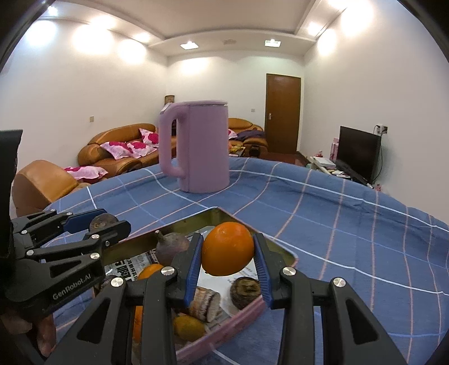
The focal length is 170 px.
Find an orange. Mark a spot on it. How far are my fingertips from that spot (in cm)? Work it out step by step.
Where the fingertips would meet: at (228, 240), depth: about 12.9 cm
Orange: at (228, 248), depth: about 9.9 cm
Ahead = object depth - fingertip depth = 9.9 - 12.9 = -3.0 cm
Right of the fingertips: about 0.0 cm
Down from the fingertips: about -0.3 cm
Straight-line distance = sqrt(ahead^2 + right^2 + down^2) = sqrt((-3.0)^2 + 0.0^2 + (-0.3)^2) = 3.0 cm
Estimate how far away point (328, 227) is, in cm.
27.7
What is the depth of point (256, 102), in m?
3.706
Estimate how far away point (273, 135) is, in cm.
399.2
